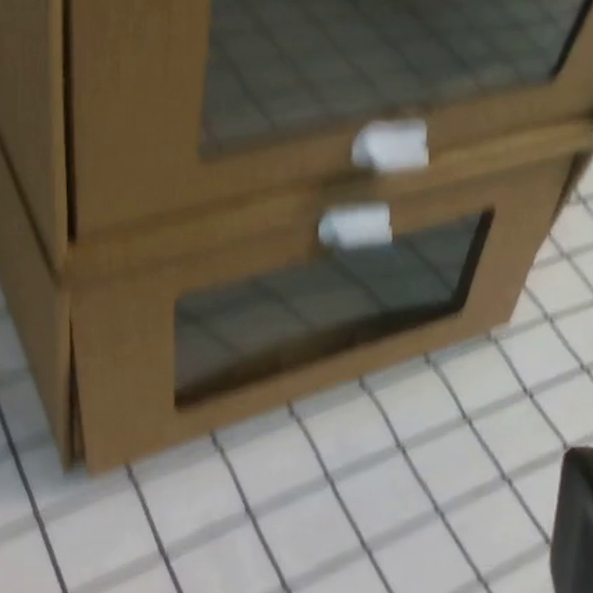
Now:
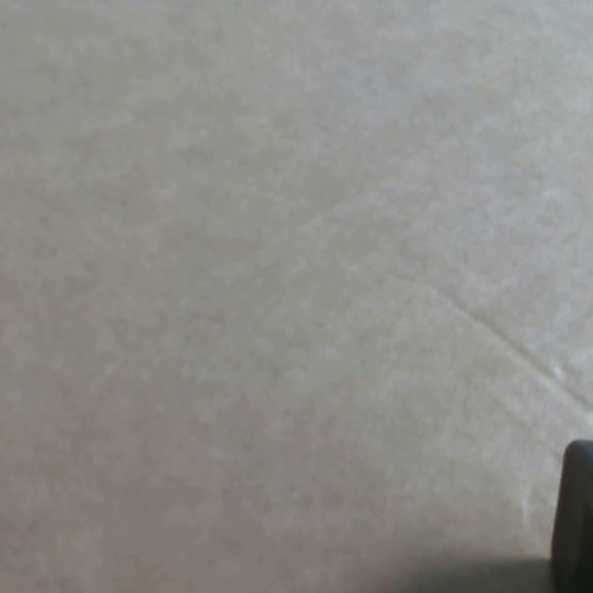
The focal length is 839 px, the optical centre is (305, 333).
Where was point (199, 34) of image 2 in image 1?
out of view
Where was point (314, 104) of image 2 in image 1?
out of view
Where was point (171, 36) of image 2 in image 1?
out of view
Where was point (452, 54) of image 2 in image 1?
out of view
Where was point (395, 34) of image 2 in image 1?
out of view
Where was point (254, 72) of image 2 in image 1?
out of view
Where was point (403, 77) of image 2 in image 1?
out of view
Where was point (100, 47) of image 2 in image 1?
out of view
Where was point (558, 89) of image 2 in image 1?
out of view
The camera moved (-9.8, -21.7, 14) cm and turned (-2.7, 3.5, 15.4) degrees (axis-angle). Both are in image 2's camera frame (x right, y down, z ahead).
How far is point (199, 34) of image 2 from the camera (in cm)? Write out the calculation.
In image 1: out of view, so can't triangulate
Depth by eye ≈ 20.7 cm
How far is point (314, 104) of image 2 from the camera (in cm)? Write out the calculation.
In image 1: out of view, so can't triangulate
Depth by eye ≈ 19.3 cm
